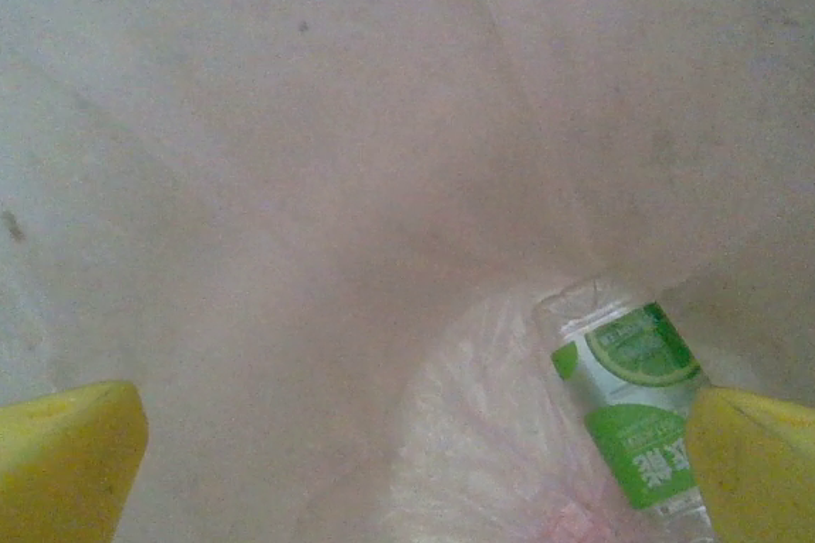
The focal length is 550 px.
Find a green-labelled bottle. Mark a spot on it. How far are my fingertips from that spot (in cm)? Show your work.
Where the fingertips would meet: pixel (412, 413), depth ≈ 9.3 cm
Green-labelled bottle: pixel (632, 417), depth ≈ 23.3 cm
Forward = object depth - fingertip depth = 23.3 - 9.3 = 14.0 cm
Right of the fingertips ≈ 9.6 cm
Down from the fingertips ≈ 5.4 cm
Total distance = √(forward² + right² + down²) = √(14.0² + 9.6² + 5.4²) = 17.8 cm
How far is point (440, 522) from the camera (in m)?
0.29
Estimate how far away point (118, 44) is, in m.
0.13
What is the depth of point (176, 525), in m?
0.18
